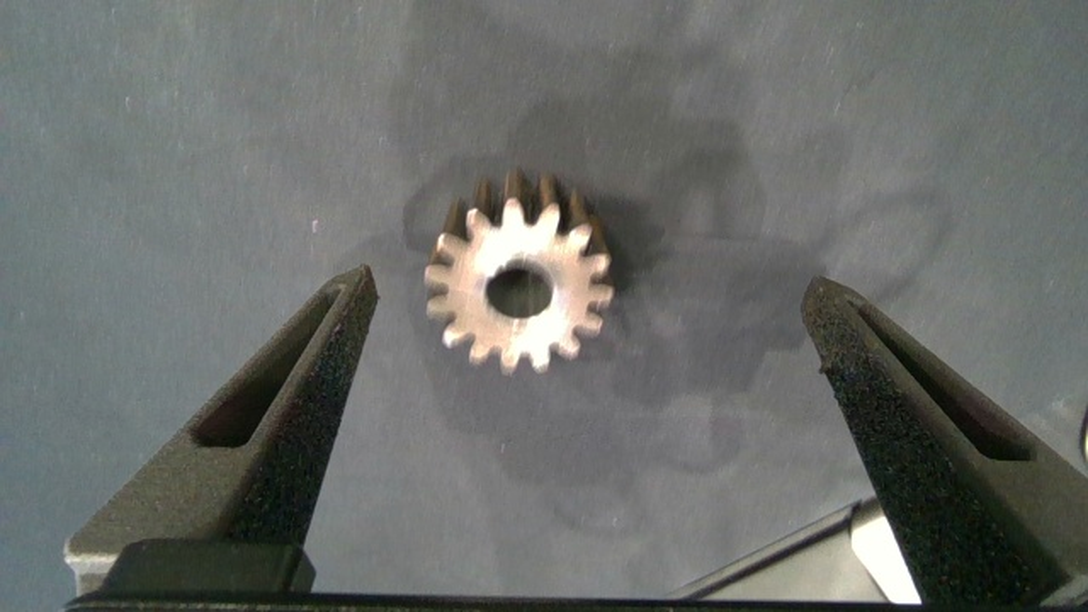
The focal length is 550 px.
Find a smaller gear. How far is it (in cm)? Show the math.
Pixel: (507, 243)
Opposite edges: (493, 352), (556, 189)
Apparent span = √((556 - 493)² + (352 - 189)²) = 175 px
Actual span ≈ 4.1 cm
Depth = focal length × actual span / apparent span = 550 × 4.1 / 175 = 12.9 cm
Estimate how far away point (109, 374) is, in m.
0.16
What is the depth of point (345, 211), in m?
0.14
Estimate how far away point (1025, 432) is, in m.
0.08
